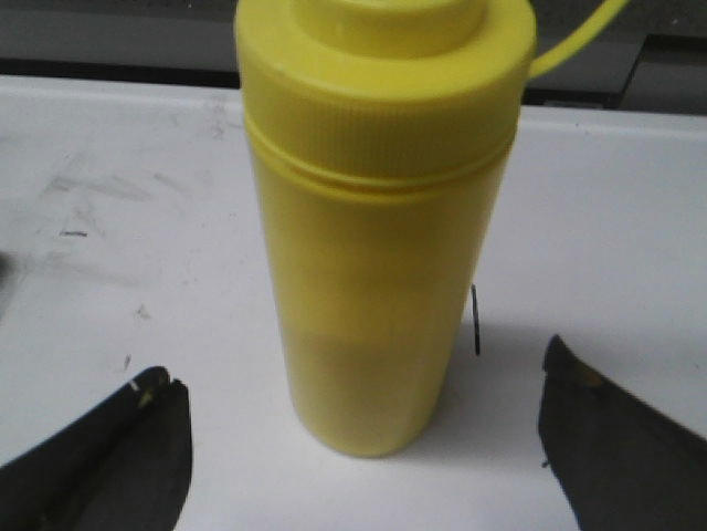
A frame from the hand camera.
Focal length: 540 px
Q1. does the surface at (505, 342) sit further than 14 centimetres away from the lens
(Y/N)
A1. Y.

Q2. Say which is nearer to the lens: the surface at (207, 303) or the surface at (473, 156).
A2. The surface at (473, 156).

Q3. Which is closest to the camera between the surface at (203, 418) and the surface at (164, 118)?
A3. The surface at (203, 418).

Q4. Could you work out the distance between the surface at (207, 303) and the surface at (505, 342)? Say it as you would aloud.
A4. Fourteen centimetres.

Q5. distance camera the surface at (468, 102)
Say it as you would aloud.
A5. Ten centimetres.

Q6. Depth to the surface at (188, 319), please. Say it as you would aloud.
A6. Twenty-six centimetres.

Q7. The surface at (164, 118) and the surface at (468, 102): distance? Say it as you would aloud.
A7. Thirty centimetres.

